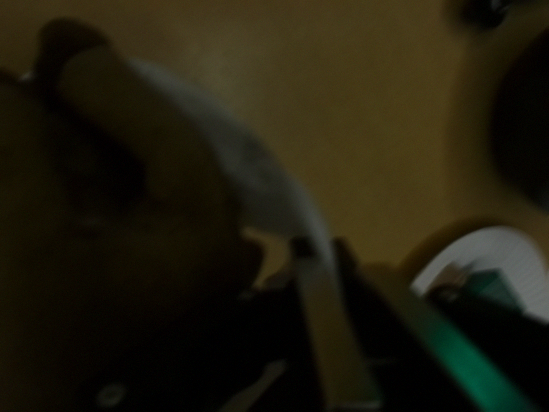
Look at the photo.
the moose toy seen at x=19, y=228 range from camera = 10cm
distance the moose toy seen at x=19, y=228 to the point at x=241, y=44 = 16cm
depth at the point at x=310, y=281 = 12cm
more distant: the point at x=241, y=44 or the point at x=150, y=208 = the point at x=241, y=44
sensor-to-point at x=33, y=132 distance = 11cm
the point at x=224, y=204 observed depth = 13cm
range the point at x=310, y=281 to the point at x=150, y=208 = 5cm
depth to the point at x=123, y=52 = 19cm
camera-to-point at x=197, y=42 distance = 21cm
